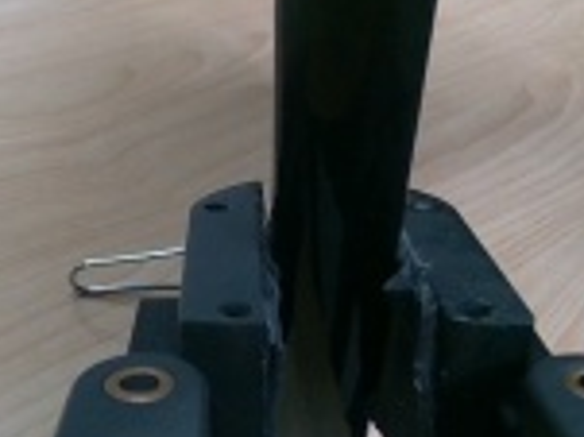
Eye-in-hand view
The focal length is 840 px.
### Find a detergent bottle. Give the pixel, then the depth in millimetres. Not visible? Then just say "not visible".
not visible

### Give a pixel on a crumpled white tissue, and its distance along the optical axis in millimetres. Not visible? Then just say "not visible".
not visible

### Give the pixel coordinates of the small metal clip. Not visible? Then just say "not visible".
(117,276)

